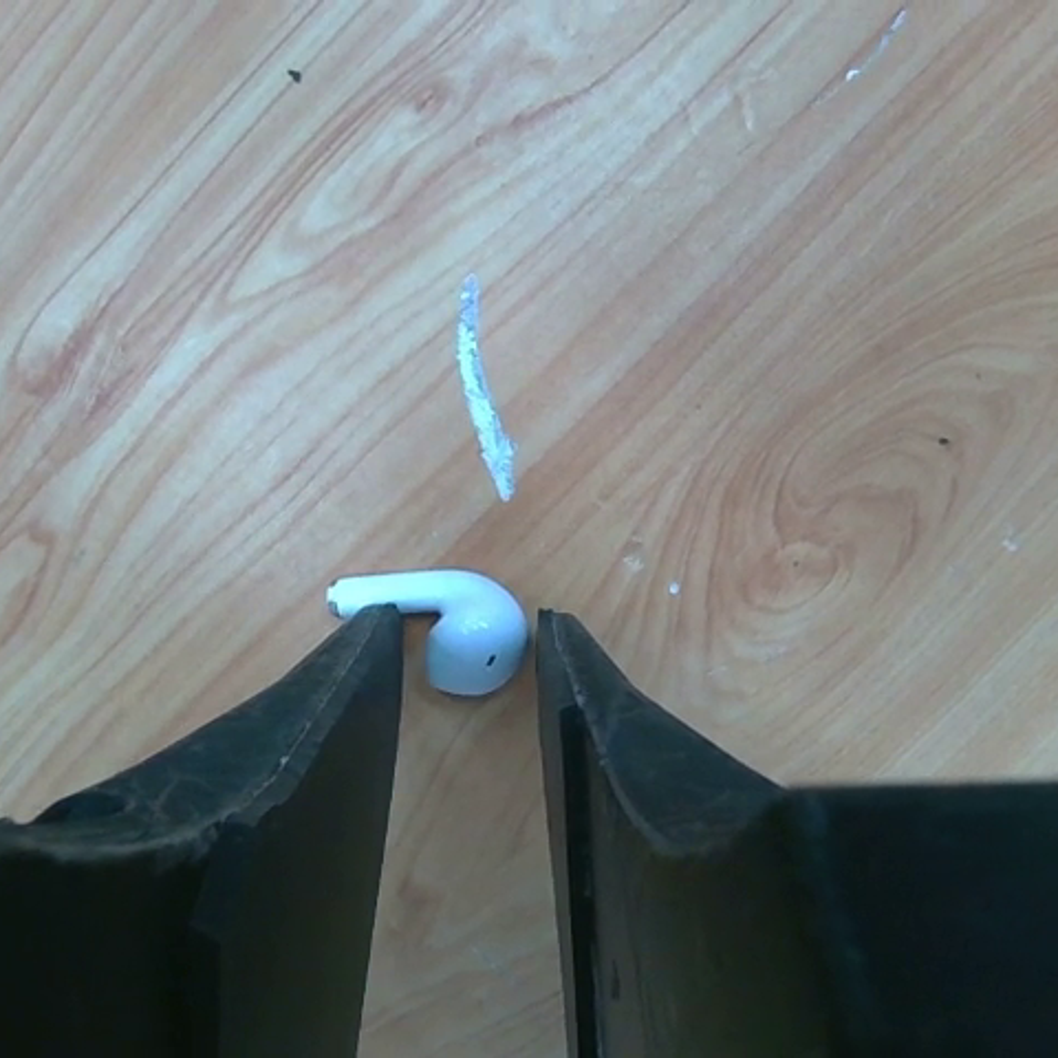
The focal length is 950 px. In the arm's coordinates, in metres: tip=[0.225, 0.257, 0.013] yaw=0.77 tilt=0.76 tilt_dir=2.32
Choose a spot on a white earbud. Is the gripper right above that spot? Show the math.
White earbud: at (474, 640)
Going straight down, the gripper lands at: (470, 637)
Gap right in the image ≈ 0.000 m
Gap up in the image ≈ 0.000 m
Image right, in the arm's axes = (cos(yaw), sin(yaw)) = (cos(0.77), sin(0.77)) = (0.718, 0.696)
Image up, in the arm's axes = (-sin(yaw), cos(yaw)) = (-0.696, 0.718)
Move = gap right * image right + gap up * image up = 0.000 * (0.718, 0.696) + 0.000 * (-0.696, 0.718) = (0.000, 0.000) m
New position = tip + move = (0.225, 0.257) + (0.000, 0.000) = (0.225, 0.257) m
Distance to move = sqrt(0.000^2 + 0.000^2) = 0.000 m
Lined up (within 0.02 m)? 0.000 < 0.02, so yes
